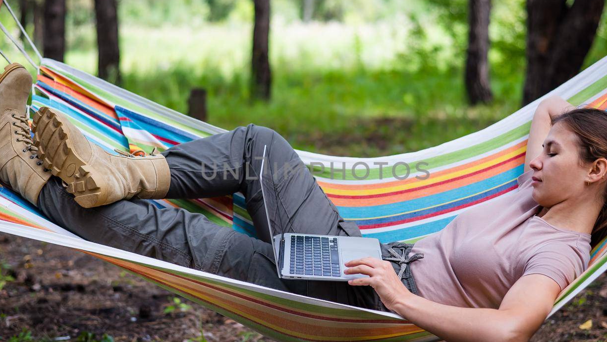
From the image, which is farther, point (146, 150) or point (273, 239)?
point (146, 150)

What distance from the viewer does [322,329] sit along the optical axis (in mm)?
1472

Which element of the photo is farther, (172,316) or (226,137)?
(172,316)

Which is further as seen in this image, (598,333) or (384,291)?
(598,333)

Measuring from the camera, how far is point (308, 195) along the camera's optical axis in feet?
5.96

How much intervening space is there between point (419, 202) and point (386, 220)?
4.9 inches

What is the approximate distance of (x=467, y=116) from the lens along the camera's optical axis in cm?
567

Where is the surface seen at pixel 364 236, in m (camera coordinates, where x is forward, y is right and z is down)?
(2.00, 0.20, 0.21)

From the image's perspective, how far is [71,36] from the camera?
19.3 meters

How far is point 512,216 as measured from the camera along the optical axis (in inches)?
62.4

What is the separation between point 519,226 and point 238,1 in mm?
19192

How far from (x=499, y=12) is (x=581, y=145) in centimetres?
1087

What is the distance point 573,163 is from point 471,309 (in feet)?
1.65

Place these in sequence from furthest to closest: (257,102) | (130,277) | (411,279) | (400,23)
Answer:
(400,23)
(257,102)
(130,277)
(411,279)

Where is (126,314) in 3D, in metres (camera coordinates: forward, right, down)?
(2.34, -0.67, 0.54)

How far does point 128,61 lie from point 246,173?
9657 millimetres

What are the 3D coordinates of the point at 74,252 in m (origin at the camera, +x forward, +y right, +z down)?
(2.88, -1.06, 0.38)

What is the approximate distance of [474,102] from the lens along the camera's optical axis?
669 cm

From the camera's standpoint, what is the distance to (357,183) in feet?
6.88

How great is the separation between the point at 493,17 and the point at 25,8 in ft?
32.0

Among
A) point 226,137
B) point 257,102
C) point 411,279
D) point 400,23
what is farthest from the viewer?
point 400,23

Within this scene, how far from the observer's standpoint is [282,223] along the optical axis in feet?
5.73

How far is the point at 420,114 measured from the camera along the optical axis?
6069 mm
